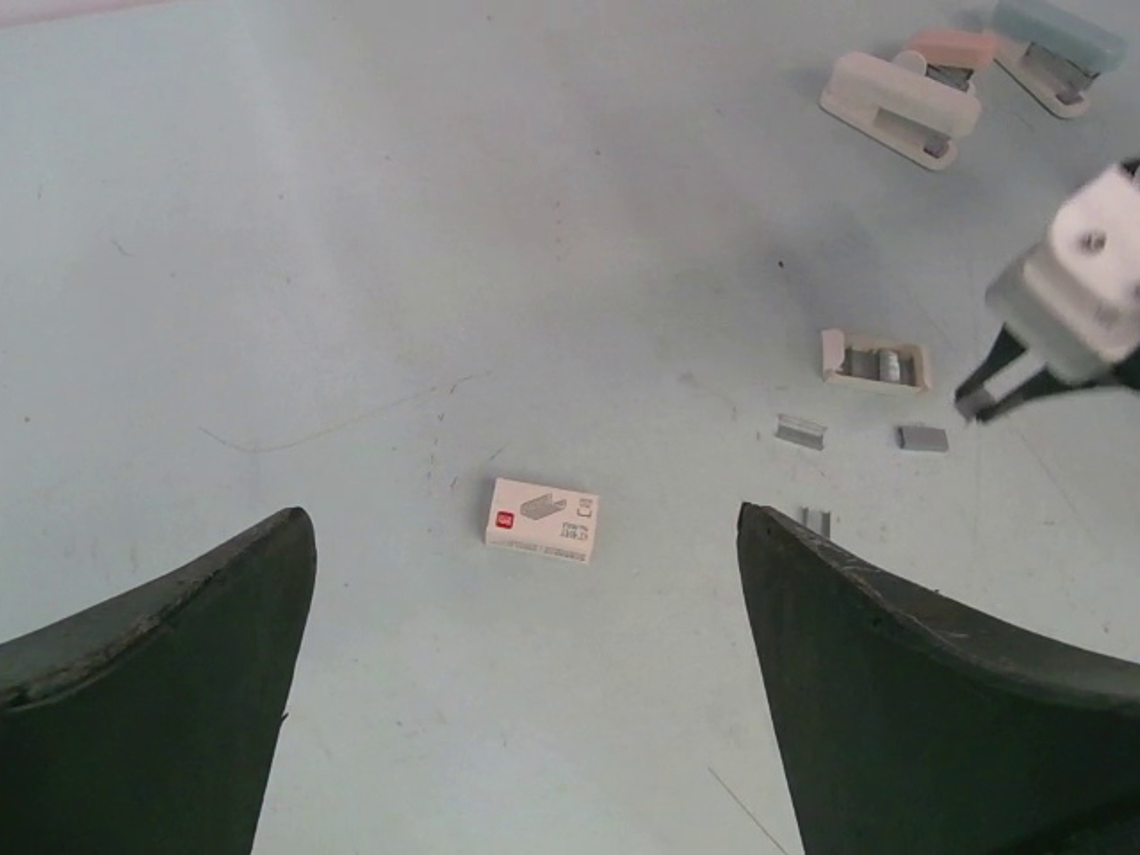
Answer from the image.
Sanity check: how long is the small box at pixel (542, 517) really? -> 54 millimeters
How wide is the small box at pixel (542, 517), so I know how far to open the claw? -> 33 millimeters
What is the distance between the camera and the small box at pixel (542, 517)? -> 390 millimeters
